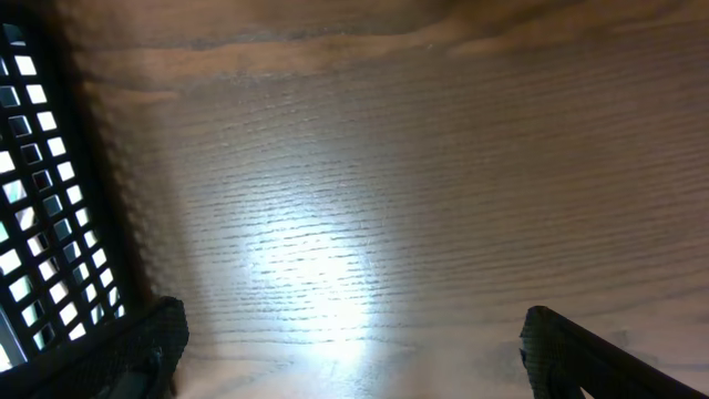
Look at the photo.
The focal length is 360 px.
estimated 3D distance, the black basket at (32, 222) to the spot at (434, 69) ... 7.8 inches
the spot at (380, 193) z distance from camera ... 8.0 inches
the black basket at (32, 222) z-depth ... 6.2 inches
farther from camera (the spot at (533, 53) vs the spot at (206, 181)) ... the spot at (206, 181)
3D dist the spot at (380, 193) to the spot at (377, 318) ... 3.4 inches
the spot at (377, 318) or the spot at (95, 26) in front ... the spot at (95, 26)
the spot at (434, 69) depth (from camera) ... 7.0 inches
